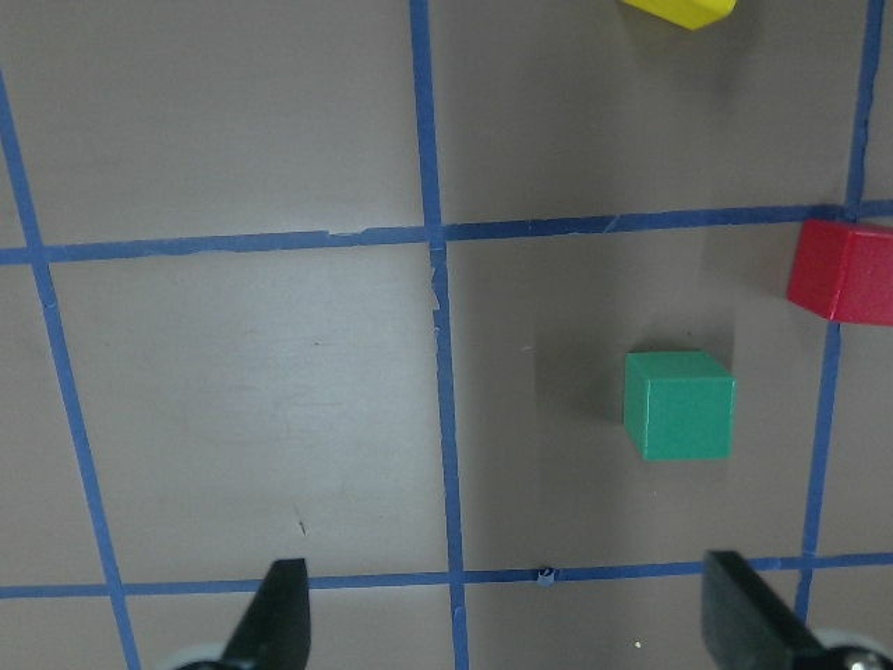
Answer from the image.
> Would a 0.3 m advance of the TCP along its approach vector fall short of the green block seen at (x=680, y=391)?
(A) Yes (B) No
(B) No
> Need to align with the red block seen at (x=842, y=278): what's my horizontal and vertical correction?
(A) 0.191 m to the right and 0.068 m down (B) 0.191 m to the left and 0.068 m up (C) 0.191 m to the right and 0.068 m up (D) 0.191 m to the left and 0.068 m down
(C) 0.191 m to the right and 0.068 m up
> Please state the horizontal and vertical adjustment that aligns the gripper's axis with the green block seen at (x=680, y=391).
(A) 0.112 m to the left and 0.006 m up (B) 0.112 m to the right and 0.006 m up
(B) 0.112 m to the right and 0.006 m up
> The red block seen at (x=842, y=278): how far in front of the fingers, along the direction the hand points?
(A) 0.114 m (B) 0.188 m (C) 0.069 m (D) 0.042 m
(B) 0.188 m
